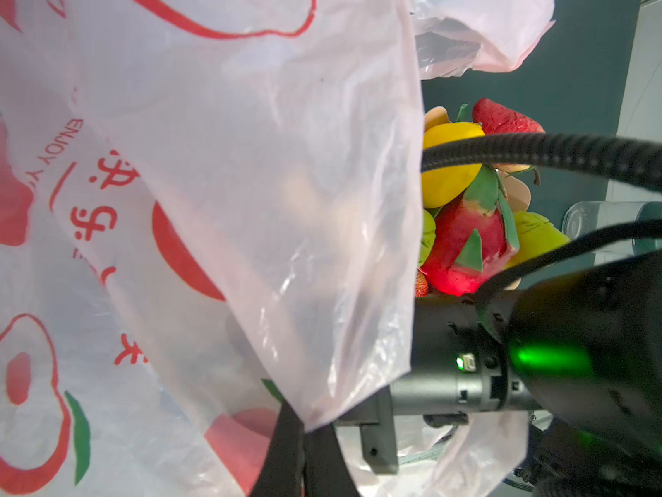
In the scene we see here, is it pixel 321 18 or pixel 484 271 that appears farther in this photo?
pixel 484 271

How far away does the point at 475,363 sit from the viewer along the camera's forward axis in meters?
0.140

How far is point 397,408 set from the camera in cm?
13.5

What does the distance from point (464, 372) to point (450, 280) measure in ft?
0.595

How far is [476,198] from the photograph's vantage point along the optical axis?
296 mm

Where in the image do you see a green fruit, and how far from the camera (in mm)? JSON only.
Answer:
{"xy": [536, 237], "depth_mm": 331}

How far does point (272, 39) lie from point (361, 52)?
2.3 centimetres

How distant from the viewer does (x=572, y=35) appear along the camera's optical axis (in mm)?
486

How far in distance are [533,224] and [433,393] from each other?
280 mm

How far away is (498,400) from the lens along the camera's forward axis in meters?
0.141

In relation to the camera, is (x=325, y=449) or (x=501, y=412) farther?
(x=501, y=412)

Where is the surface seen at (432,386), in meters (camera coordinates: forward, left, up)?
(0.137, -0.047, -0.061)

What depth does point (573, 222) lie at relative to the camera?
56.7 centimetres

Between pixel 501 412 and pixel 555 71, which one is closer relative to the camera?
pixel 501 412

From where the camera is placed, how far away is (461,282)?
0.307 m

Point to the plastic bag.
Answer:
(209, 172)

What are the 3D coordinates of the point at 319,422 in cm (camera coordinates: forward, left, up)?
(7.7, 0.4, -4.5)

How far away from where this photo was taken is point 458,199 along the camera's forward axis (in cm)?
29.9

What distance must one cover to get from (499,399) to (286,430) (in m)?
0.113
